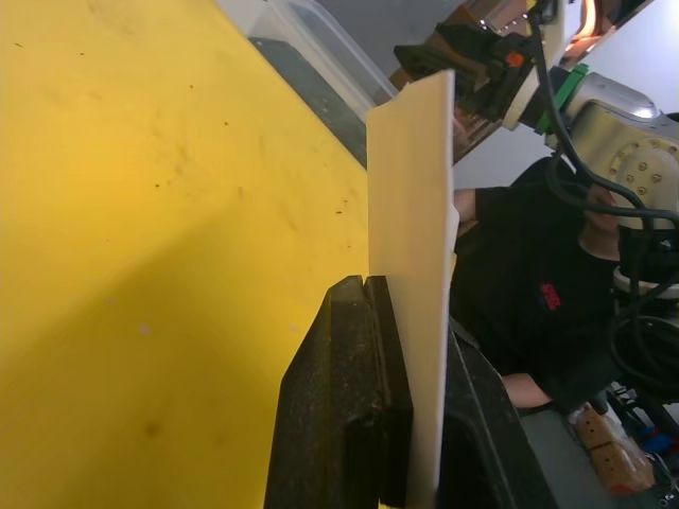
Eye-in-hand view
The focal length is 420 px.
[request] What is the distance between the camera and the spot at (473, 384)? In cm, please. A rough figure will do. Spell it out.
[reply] six centimetres
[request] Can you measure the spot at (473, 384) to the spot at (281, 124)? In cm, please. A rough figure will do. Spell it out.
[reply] twenty-six centimetres
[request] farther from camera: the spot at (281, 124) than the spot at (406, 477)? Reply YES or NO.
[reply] YES
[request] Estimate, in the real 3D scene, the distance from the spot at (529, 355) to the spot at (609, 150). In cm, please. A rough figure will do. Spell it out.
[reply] sixty-six centimetres
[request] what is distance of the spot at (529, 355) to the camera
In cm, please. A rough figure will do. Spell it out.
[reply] eighty-six centimetres
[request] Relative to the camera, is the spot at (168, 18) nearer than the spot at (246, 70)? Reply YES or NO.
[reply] YES
